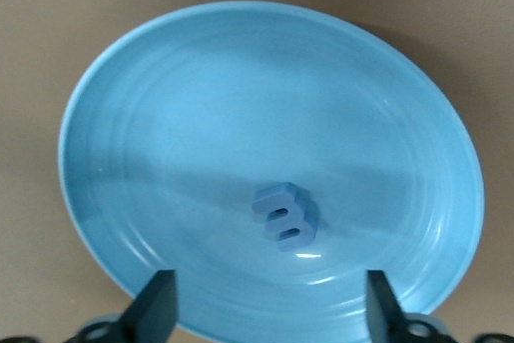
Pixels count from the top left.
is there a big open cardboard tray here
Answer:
No
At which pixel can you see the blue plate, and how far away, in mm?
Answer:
(163, 104), 181 mm
